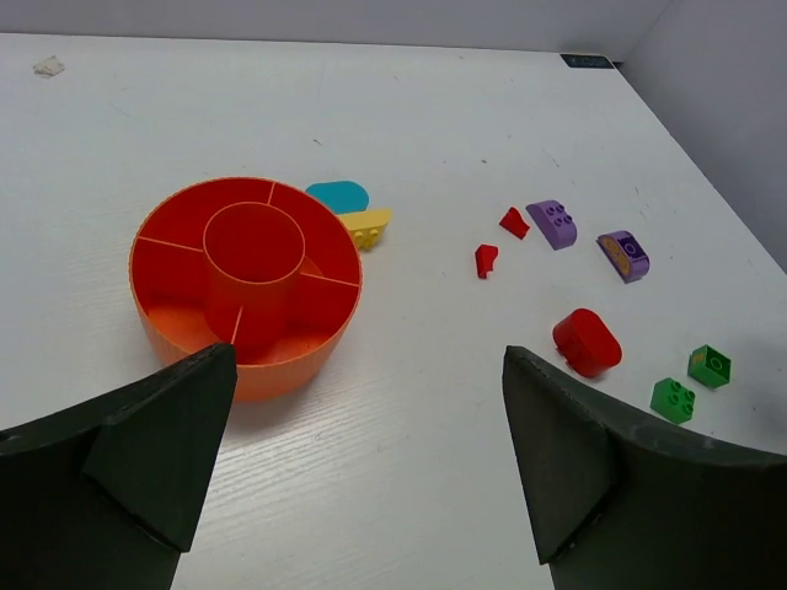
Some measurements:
Prompt: If the long yellow lego at (364, 226) and the red rounded block at (592, 350) were accidentally swapped, on which side of the red rounded block at (592, 350) would the long yellow lego at (364, 226) then be, right or left?
Response: right

Prompt: Suppose the picture is mirrored left-to-right. Is the red rounded block at (592, 350) then to the right or left of the long yellow lego at (364, 226)?
Response: left

Prompt: To centre the round orange dish at (244, 263) in a zoomed-in view, which direction should the image itself be dragged, left or right?
Response: right

